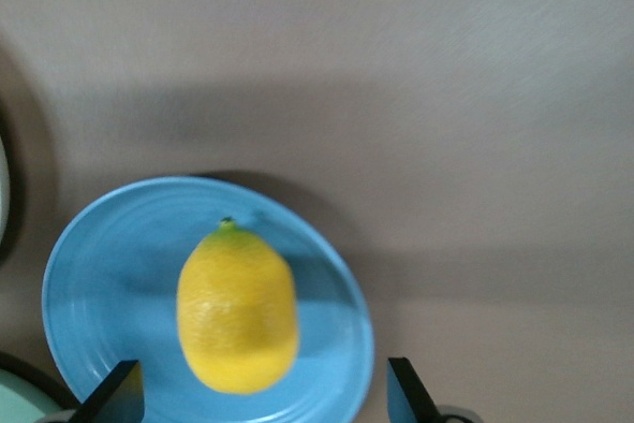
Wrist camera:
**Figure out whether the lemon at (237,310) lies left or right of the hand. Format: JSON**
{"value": "left"}

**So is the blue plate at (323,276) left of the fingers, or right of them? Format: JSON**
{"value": "right"}

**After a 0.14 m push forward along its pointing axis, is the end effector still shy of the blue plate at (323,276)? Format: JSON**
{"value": false}

